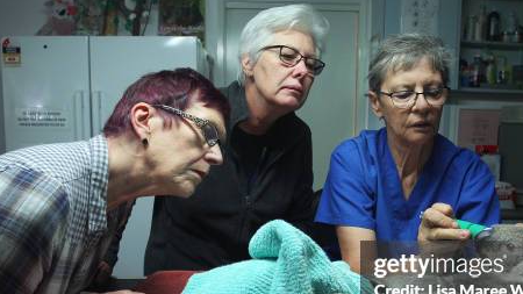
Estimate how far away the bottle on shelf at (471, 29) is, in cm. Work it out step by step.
Edges: (472, 15), (470, 41)
Physical size ≈ 17.5 cm
Size in the image = √((472 - 470)² + (41 - 15)²) = 26 px
Focal length ≈ 500 px
Depth = focal length × physical size / size in the image = 500 × 17.5 / 26 = 336.5 cm
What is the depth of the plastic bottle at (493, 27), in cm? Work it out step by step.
Edges: (493, 10), (493, 41)
Physical size ≈ 20.3 cm
Size in the image = 41 - 10 = 31 px
Depth = focal length × physical size / size in the image = 500 × 20.3 / 31 = 327.4 cm
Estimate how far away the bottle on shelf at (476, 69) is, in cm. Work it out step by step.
Edges: (477, 53), (477, 86)
Physical size ≈ 22.1 cm
Size in the image = 86 - 53 = 33 px
Depth = focal length × physical size / size in the image = 500 × 22.1 / 33 = 334.8 cm
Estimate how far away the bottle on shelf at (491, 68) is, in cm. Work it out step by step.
Edges: (491, 54), (491, 85)
Physical size ≈ 20.4 cm
Size in the image = 85 - 54 = 31 px
Depth = focal length × physical size / size in the image = 500 × 20.4 / 31 = 329.0 cm
